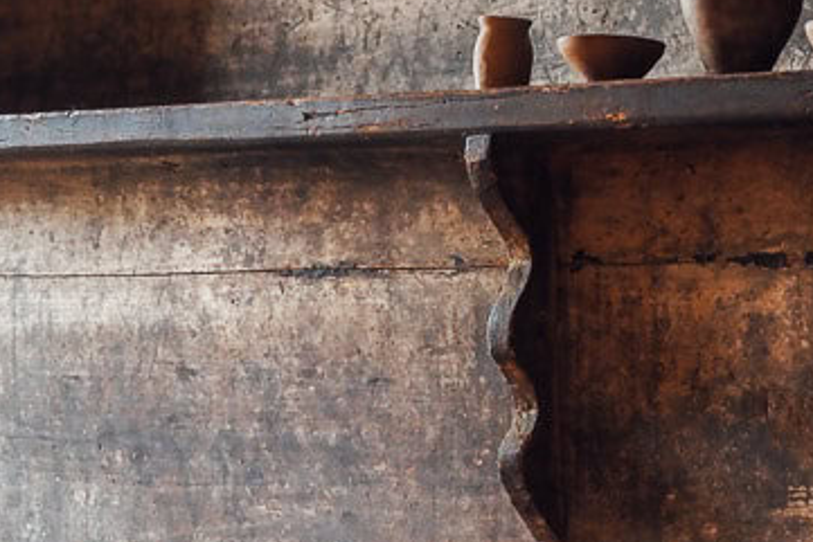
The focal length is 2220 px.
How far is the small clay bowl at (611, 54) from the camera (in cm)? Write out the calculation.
Edge pixels: (560, 52), (664, 52)
True span ~ 18.4 cm
Span in the image = 664 - 560 = 104 px
Distance = focal length * true span / span in the image = 2220 * 18.4 / 104 = 392.8 cm
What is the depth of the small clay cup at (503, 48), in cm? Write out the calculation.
Edge pixels: (503, 14), (503, 91)
True span ~ 14.6 cm
Span in the image = 91 - 14 = 77 px
Distance = focal length * true span / span in the image = 2220 * 14.6 / 77 = 420.9 cm
